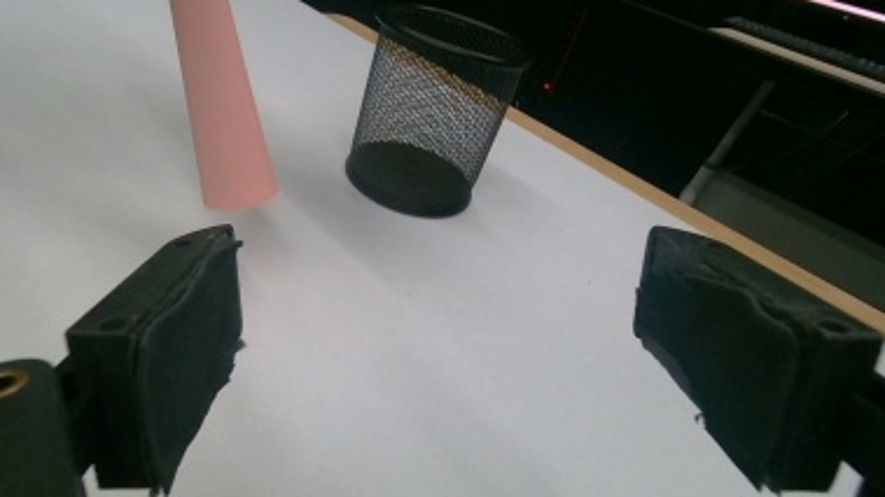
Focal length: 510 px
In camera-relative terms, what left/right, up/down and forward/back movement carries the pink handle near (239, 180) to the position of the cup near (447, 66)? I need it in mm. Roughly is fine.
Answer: right: 86 millimetres / up: 60 millimetres / forward: 55 millimetres
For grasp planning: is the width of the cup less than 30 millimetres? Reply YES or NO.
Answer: NO
